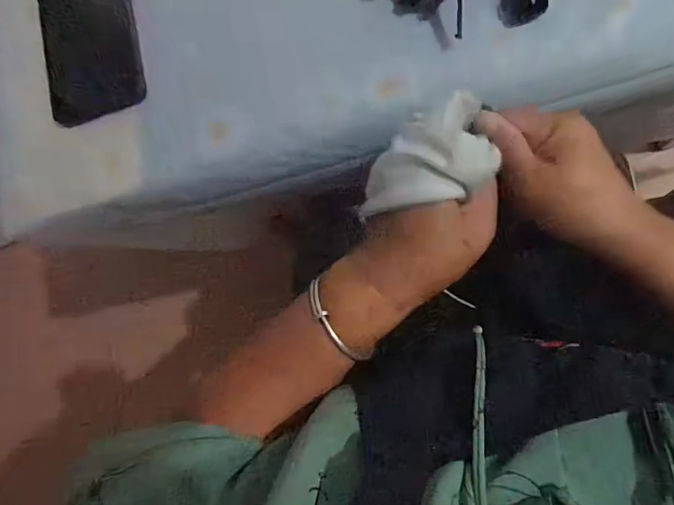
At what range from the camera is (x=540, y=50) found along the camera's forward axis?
1.009 feet

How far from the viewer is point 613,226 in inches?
9.20

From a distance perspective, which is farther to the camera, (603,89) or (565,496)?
(603,89)

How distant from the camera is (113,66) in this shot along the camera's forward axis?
382 millimetres

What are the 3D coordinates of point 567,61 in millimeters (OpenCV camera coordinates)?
(165, -136, 307)

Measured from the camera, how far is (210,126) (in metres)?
0.362

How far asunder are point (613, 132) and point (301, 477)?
1.044 ft

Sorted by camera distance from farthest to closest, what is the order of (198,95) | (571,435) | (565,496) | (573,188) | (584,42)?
(198,95) → (584,42) → (573,188) → (571,435) → (565,496)

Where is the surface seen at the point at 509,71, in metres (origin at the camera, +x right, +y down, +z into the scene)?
(0.125, -0.130, 0.312)

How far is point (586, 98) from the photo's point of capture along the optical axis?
315mm

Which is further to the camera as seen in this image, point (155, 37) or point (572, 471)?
point (155, 37)

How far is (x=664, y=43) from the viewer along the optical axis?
11.73 inches

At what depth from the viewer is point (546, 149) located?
0.244 metres

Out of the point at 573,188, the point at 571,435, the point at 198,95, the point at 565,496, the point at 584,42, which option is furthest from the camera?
the point at 198,95

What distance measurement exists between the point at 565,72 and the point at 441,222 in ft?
0.549

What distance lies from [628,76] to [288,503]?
0.351 meters

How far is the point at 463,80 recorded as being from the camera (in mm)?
319

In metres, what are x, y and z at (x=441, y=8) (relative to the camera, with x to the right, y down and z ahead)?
(0.079, -0.179, 0.326)

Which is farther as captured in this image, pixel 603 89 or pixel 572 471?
pixel 603 89

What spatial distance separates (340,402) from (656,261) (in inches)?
7.54

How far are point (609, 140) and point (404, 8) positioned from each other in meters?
0.185

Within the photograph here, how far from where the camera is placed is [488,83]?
1.036 feet

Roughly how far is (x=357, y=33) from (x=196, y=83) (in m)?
0.131
